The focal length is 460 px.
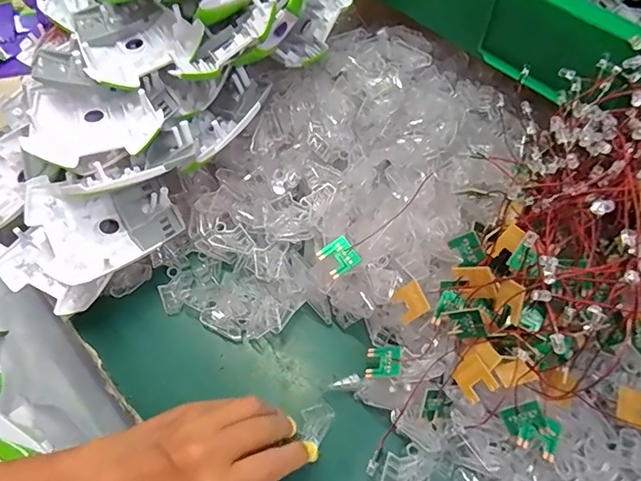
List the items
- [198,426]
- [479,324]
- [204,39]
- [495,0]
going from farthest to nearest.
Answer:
[204,39] → [495,0] → [479,324] → [198,426]

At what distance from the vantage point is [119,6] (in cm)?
40.3

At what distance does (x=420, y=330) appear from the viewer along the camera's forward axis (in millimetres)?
347

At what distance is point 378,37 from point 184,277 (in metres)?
0.289

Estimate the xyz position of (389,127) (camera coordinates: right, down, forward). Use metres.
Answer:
(0.062, -0.101, 0.419)

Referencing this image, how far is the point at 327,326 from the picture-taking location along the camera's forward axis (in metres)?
0.386

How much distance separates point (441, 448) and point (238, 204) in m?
0.247

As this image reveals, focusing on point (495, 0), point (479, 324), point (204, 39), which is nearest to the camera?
point (479, 324)

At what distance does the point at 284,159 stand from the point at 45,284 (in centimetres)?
23.0

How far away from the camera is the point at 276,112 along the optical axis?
0.418 metres

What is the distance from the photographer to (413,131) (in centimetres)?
40.7

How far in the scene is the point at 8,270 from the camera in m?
0.372

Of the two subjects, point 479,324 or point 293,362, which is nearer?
point 479,324

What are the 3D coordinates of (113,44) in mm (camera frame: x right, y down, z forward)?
(-182, -172, 391)

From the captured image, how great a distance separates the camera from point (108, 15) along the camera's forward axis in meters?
0.403

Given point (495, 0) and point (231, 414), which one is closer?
point (231, 414)

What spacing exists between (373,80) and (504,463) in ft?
1.053

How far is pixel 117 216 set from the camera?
38.1 centimetres

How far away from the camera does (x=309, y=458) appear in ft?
1.017

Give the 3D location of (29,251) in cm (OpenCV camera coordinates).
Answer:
(-25.5, 1.0, 38.5)

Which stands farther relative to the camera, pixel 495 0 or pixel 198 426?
pixel 495 0

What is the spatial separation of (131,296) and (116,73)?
18.7cm

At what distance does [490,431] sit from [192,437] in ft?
0.672
